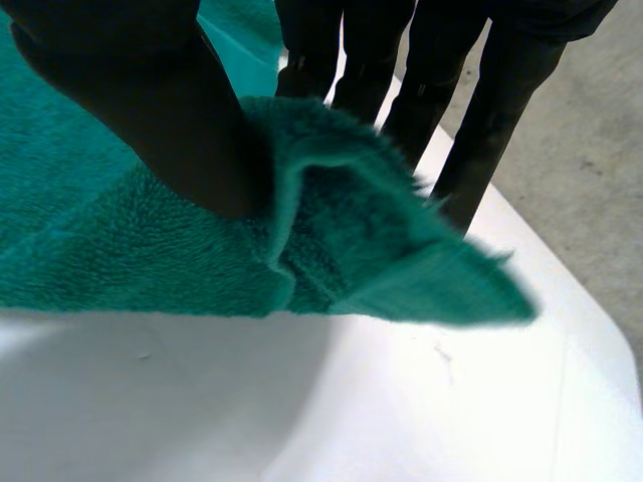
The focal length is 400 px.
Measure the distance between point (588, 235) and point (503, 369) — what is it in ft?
1.148

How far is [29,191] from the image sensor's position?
0.162 metres

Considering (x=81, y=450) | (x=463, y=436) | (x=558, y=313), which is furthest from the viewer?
(x=558, y=313)

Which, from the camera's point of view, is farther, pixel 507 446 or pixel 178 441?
pixel 507 446

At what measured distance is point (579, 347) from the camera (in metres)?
0.423

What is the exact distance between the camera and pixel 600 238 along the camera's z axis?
0.543m

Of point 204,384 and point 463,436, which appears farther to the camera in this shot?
point 463,436

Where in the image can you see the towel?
(121,251)

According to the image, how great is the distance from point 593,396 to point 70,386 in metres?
0.440

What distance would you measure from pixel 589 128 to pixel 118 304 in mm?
583

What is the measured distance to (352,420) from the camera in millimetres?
206

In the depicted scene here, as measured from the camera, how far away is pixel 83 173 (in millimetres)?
175

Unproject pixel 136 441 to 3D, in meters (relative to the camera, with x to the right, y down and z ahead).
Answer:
(-0.068, 0.077, 0.147)

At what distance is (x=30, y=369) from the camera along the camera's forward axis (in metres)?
0.141

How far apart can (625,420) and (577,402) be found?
0.087 m

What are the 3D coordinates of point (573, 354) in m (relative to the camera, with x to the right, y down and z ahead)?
(0.263, 0.121, 0.404)

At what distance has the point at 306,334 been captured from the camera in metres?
0.216

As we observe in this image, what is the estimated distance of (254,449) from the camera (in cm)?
17.0
